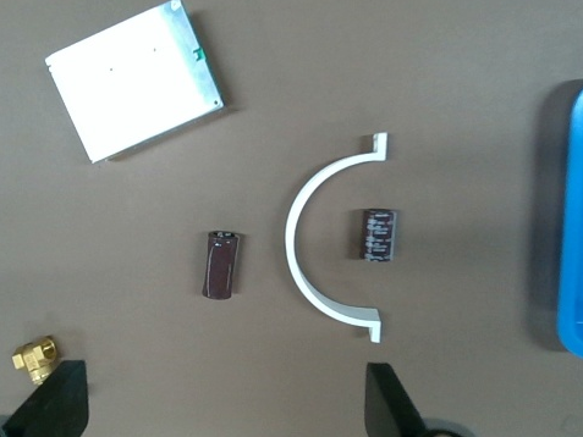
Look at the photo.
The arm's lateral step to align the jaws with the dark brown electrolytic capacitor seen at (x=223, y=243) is 2 centimetres left.
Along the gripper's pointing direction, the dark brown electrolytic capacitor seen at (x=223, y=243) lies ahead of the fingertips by 29 centimetres.
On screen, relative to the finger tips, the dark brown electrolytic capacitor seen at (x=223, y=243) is higher.
